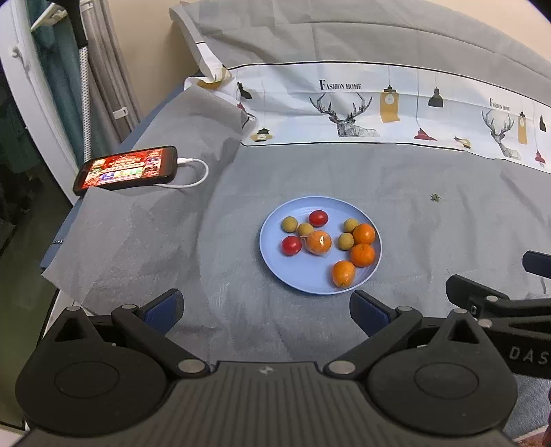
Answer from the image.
Give me the depth of the spot at pixel (292, 89). Report lengths in cm.
=> 63.8cm
How much depth separates the spot at pixel (163, 156) from the spot at pixel (431, 75)? Report lengths in cm.
=> 20.6cm
The spot at pixel (153, 193) vs the spot at pixel (301, 99), which is nearer the lens?
=> the spot at pixel (153, 193)
Please compute the straight-line distance between the spot at pixel (153, 193) and the spot at pixel (292, 89). Report lengths in cm.
=> 52.9cm
